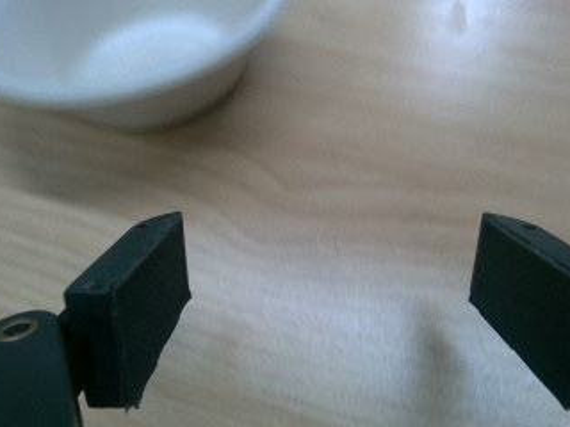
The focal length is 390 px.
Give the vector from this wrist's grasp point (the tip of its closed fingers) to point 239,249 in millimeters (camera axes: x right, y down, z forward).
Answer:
(-28, 6, 24)

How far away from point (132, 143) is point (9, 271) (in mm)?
66

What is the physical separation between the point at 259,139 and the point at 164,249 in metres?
0.089

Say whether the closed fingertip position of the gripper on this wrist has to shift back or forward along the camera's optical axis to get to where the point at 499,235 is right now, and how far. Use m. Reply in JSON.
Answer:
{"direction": "back", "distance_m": 0.028}

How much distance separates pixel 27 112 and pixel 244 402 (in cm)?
16.4

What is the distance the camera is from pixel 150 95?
0.452 ft

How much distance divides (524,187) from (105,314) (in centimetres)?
14.4

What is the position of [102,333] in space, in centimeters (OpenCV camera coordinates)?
(-3.0, 2.0, 6.5)

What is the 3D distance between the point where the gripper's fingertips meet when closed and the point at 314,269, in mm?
22

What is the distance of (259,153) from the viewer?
158mm

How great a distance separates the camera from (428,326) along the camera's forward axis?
11.8cm

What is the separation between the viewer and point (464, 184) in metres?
0.144

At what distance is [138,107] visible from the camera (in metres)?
0.145

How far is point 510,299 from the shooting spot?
0.081 meters

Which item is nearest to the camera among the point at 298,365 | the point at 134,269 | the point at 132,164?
the point at 134,269

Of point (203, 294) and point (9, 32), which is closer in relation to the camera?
point (203, 294)

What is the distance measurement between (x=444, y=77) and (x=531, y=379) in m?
0.129

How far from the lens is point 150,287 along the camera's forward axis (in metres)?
0.077

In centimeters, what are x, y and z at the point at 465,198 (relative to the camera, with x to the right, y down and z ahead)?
(6.7, -0.6, 14.1)

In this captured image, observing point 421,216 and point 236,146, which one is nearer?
point 421,216

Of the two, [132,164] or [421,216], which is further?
[132,164]

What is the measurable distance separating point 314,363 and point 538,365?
0.060m

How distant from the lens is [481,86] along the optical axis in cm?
17.1

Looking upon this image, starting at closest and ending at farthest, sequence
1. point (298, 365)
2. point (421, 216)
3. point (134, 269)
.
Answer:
point (134, 269) → point (298, 365) → point (421, 216)

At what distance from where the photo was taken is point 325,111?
0.169m

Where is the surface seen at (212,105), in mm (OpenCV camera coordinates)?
(-32, -48, 173)

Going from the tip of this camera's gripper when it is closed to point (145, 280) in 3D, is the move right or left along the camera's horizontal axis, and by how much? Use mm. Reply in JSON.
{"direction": "left", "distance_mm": 39}
